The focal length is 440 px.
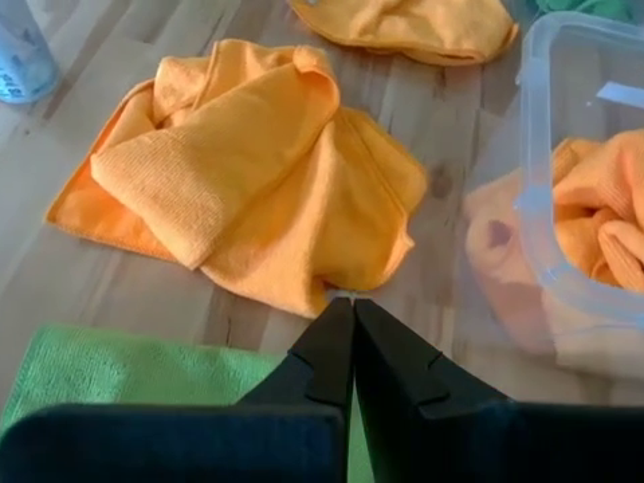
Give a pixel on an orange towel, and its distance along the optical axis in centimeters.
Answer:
(247, 175), 30.8 centimeters

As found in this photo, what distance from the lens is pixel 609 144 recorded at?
0.27 metres

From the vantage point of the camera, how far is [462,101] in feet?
1.39

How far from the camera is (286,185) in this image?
33.3 centimetres

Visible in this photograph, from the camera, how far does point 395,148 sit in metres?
0.36

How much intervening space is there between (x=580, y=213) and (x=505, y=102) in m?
0.18

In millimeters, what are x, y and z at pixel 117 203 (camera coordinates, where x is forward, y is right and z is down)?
(317, -151, -28)

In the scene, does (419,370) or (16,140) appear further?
(16,140)

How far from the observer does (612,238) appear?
25.5 cm

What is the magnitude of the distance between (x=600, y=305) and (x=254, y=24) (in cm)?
40.0

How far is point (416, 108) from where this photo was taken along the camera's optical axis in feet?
1.35

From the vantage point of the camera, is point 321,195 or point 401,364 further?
point 321,195

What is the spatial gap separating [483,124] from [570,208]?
0.15m

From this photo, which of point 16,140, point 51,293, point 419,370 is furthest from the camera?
point 16,140

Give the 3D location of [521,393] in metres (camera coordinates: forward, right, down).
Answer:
(0.305, 0.140, 0.107)

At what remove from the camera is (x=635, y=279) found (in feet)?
0.78

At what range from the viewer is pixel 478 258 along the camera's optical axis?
0.32 meters

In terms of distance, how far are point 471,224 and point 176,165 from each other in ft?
0.72
